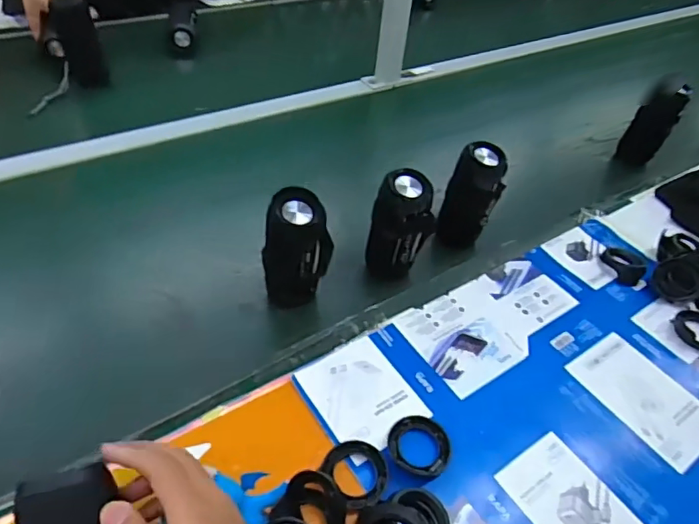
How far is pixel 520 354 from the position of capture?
2.009 feet

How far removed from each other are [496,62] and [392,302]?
2.660 ft

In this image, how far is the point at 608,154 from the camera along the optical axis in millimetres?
1035

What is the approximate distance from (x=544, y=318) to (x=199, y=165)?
2.203 ft

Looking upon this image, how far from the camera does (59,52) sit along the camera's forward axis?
1022 millimetres

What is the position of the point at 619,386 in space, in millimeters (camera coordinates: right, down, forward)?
(321, 148, 613)

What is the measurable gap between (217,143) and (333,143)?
23.2 centimetres

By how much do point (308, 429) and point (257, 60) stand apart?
1221mm

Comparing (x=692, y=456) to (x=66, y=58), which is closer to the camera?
(x=692, y=456)

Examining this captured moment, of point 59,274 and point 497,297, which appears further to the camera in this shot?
point 59,274

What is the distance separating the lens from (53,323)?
0.891m

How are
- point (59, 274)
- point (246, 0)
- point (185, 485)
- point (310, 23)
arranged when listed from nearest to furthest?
1. point (185, 485)
2. point (59, 274)
3. point (246, 0)
4. point (310, 23)

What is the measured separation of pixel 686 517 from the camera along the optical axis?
19.18 inches

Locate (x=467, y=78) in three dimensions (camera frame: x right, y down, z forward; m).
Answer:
(0.272, -0.422, 1.185)

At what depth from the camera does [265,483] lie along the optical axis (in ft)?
1.580

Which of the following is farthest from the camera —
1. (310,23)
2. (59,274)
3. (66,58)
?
(310,23)

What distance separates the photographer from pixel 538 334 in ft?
2.098

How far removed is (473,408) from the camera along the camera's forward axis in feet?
1.827

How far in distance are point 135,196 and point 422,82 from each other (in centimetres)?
68.4

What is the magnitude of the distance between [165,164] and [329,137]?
0.332 metres

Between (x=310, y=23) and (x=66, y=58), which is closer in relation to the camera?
(x=66, y=58)

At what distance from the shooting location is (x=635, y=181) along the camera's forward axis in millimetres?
986

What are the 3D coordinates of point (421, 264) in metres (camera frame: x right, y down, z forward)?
(0.104, 0.004, 0.742)
